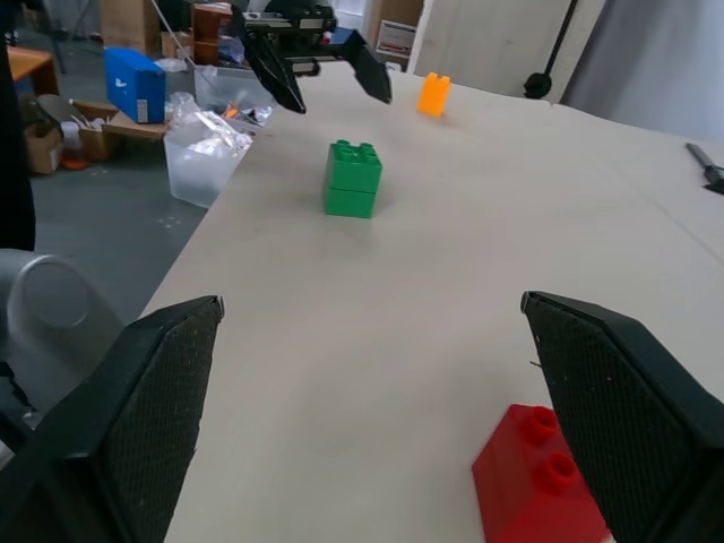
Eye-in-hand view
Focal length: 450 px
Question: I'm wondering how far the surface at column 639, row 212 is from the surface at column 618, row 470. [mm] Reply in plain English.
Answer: In the real scene, the surface at column 618, row 470 and the surface at column 639, row 212 are separated by 423 mm, point to point.

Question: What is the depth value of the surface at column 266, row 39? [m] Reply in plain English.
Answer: The z-distance from the camera to the surface at column 266, row 39 is 0.320 m.

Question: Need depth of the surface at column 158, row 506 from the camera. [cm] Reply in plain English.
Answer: Measured from the camera, the surface at column 158, row 506 is 6.7 cm away.

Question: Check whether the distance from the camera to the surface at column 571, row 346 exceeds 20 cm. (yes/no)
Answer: No

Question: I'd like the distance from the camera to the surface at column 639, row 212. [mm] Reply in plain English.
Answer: The surface at column 639, row 212 is at a depth of 416 mm.

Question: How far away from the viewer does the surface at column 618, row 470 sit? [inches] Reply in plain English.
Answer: From the lens, the surface at column 618, row 470 is about 2.7 in away.

